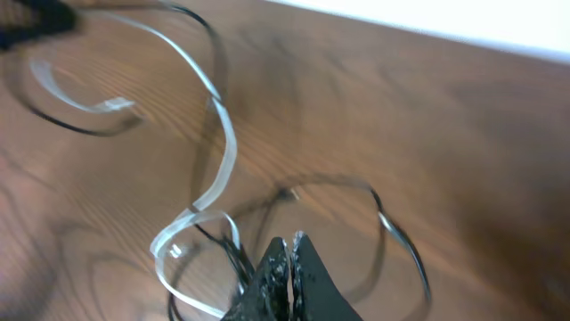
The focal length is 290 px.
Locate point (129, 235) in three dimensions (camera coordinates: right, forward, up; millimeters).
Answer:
(-217, 409, -109)

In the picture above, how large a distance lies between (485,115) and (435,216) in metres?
0.164

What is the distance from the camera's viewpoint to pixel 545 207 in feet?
1.051

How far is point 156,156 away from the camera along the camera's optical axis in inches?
18.42

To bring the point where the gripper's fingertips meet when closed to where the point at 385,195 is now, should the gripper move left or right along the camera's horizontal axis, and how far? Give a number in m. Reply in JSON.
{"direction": "right", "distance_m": 0.129}

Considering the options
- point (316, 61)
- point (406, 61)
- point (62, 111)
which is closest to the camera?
point (406, 61)

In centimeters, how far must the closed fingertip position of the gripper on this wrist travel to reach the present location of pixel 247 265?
28.2

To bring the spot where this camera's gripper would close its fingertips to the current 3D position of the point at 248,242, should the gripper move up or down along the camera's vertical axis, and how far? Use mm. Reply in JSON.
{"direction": "down", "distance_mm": 71}

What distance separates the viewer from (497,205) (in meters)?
0.331

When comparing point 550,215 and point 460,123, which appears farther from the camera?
point 460,123

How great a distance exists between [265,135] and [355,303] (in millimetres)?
255

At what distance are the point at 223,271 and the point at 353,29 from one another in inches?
17.72

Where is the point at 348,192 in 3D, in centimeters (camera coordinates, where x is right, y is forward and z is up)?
(8.6, 37.5, -4.3)

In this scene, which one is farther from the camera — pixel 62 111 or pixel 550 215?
pixel 62 111

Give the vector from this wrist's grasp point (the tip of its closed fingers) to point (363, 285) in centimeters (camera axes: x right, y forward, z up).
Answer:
(9.1, 22.5, -10.6)

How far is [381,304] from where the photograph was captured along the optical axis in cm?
30.8

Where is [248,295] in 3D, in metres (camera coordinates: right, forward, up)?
(-0.007, 0.062, -0.029)

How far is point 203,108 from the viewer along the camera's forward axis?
0.498 metres

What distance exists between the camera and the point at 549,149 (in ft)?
1.145

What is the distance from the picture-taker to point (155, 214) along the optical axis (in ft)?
1.369

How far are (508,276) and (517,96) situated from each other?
0.798ft

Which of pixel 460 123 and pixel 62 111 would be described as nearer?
pixel 460 123

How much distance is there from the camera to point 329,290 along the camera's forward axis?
0.063 meters

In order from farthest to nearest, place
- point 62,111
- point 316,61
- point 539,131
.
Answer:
point 62,111, point 316,61, point 539,131

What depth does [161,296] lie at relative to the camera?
35.9cm

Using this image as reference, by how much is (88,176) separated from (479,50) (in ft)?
2.153

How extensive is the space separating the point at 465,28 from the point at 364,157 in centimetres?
25.3
